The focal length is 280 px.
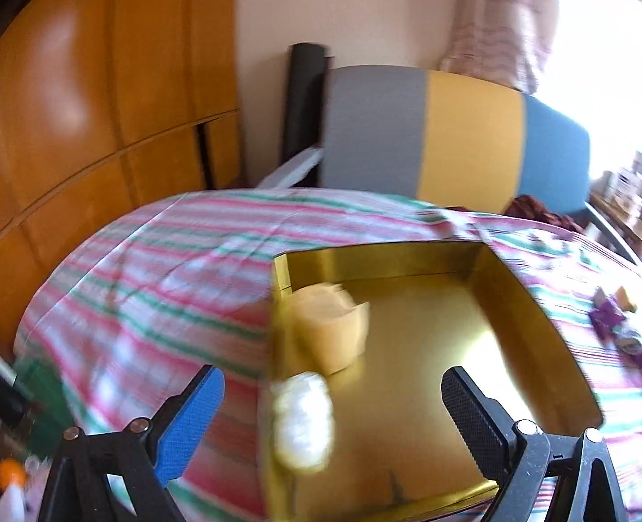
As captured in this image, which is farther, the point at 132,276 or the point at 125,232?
the point at 125,232

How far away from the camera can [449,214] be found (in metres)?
0.468

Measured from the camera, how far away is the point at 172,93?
754 millimetres

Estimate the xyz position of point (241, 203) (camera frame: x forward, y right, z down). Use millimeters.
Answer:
(545, -163, -119)

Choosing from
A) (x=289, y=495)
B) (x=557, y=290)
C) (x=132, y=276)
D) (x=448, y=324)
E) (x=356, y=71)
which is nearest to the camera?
(x=289, y=495)

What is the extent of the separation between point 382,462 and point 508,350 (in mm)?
181

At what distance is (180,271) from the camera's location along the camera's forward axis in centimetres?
37.6

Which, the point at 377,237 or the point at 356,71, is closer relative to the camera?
the point at 377,237

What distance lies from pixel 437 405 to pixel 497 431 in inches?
6.54

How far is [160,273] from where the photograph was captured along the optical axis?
0.374 metres

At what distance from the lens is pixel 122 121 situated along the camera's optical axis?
59.3 cm

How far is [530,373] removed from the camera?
0.206 m

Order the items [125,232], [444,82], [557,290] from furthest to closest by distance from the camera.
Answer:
[444,82]
[125,232]
[557,290]

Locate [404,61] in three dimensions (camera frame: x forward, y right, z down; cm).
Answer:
(92.3, 34.4, -87.8)

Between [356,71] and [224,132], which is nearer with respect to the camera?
[356,71]

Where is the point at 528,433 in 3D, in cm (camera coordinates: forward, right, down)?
(5.1, 6.1, 4.9)

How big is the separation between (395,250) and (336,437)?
0.218m

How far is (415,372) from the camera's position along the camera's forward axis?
0.229 metres

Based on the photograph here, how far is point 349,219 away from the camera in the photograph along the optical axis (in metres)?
0.470

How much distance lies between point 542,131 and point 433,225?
0.791 meters

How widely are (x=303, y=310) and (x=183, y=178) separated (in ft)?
3.108

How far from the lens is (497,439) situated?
0.180ft

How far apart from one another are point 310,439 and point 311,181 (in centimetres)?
98.8
